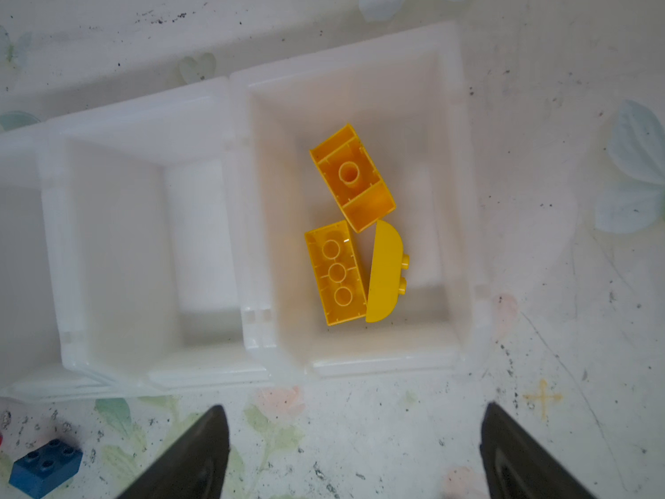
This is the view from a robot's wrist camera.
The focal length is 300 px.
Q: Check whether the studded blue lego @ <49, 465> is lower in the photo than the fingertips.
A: Yes.
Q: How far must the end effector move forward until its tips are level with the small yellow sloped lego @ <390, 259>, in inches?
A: I'd say 4.2 inches.
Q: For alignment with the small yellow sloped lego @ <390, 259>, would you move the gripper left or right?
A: It's right for the small yellow sloped lego @ <390, 259>.
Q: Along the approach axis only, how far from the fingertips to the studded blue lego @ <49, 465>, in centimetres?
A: Roughly 8.8 centimetres.
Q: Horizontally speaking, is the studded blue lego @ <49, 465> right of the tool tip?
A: No
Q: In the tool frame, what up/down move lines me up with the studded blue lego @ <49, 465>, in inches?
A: For the arm to point straight at the studded blue lego @ <49, 465>, its up/down shift in the gripper's frame is 7.4 inches down.
